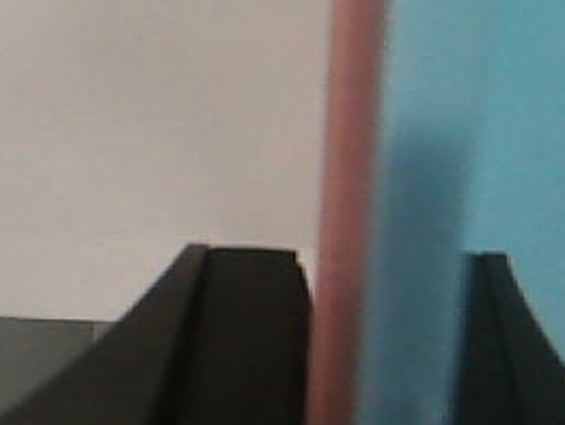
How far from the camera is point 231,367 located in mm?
97

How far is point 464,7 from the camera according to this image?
0.195 m

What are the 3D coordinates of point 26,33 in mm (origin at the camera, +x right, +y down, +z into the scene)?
(-62, -44, 259)

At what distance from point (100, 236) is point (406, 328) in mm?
211

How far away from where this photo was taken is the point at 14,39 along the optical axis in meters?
0.259

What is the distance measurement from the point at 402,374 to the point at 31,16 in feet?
0.660

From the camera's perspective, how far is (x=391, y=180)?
0.082 metres

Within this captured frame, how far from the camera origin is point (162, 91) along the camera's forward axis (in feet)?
0.873

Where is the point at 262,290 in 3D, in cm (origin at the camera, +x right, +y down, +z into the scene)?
(-0.2, 0.8, 11.0)

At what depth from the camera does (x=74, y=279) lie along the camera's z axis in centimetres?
28.7

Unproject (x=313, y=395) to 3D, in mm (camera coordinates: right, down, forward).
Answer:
(3, 15, 92)

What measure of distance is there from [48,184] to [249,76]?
0.058 meters

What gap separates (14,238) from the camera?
28.1cm

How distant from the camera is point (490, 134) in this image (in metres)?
0.197

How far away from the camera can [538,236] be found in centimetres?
18.8
